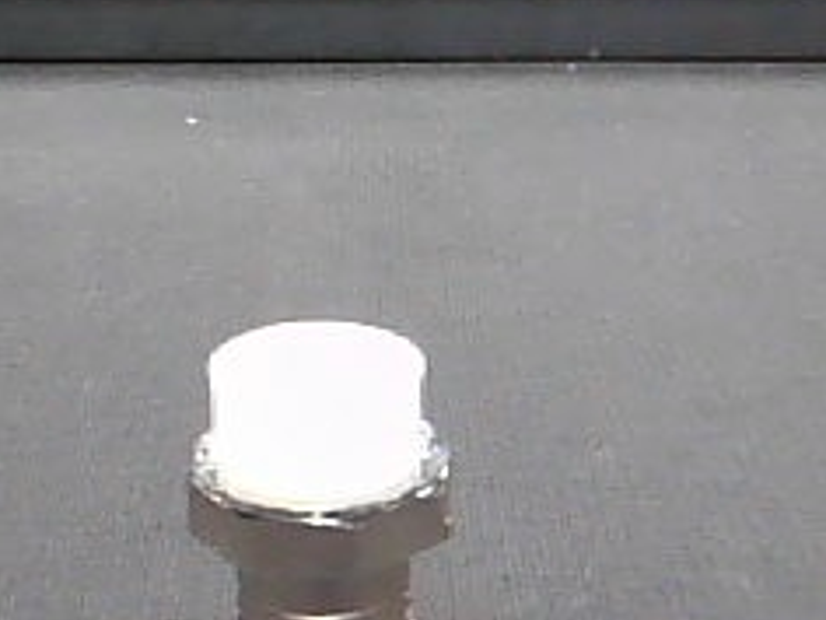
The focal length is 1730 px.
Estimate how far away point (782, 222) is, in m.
0.710
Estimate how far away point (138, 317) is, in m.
0.620
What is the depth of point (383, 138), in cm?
81.6
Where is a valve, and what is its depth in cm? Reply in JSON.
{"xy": [316, 488], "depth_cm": 27.2}
